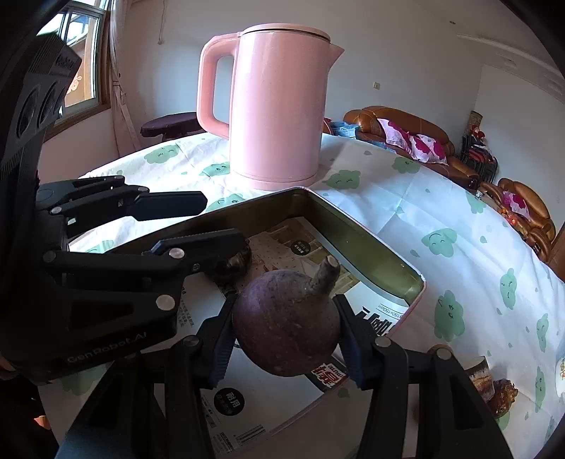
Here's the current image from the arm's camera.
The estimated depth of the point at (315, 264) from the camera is 19.6cm.
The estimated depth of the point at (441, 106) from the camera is 225.8cm.
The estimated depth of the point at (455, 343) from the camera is 13.6cm.
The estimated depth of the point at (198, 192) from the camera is 14.1cm.
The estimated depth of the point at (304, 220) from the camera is 22.9cm.
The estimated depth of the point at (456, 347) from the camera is 13.3cm.
